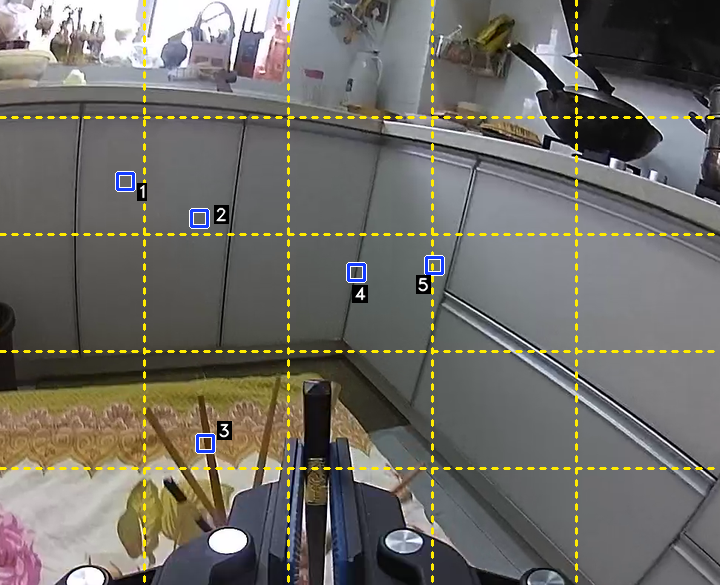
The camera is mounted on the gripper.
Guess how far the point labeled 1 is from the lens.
959 mm.
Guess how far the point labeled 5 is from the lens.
1107 mm.
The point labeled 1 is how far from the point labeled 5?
768 mm.
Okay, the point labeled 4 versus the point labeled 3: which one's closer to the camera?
The point labeled 3.
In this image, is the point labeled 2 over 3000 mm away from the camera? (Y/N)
N.
